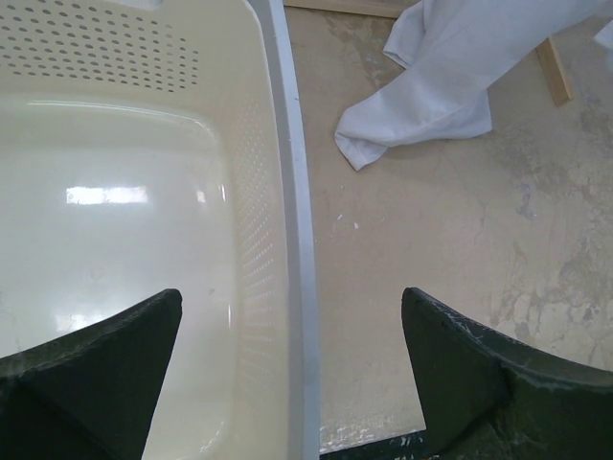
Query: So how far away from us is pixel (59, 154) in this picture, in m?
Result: 0.343 metres.
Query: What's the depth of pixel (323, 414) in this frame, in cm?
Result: 37.5 centimetres.
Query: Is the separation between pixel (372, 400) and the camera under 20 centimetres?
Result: No.
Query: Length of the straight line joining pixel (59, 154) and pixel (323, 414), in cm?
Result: 35.7 centimetres.
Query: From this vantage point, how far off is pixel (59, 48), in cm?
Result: 29.2 centimetres.
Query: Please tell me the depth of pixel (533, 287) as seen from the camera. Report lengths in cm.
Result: 50.1 centimetres.
